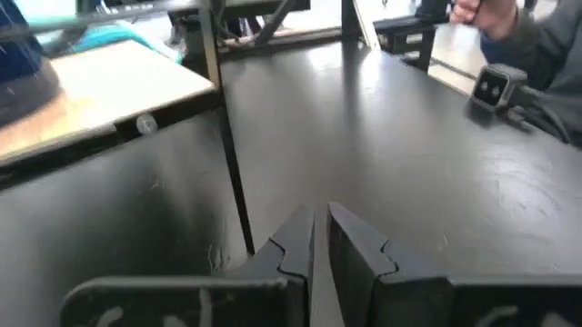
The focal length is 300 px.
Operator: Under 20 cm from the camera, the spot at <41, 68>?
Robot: Yes
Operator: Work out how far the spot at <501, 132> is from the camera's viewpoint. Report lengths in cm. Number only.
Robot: 33.6
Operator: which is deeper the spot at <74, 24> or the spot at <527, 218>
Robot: spot at <527, 218>
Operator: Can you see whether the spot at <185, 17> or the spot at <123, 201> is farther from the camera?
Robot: spot at <185, 17>
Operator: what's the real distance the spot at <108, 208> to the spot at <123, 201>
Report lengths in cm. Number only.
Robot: 1.4
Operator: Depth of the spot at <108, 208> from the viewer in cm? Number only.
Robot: 28.7
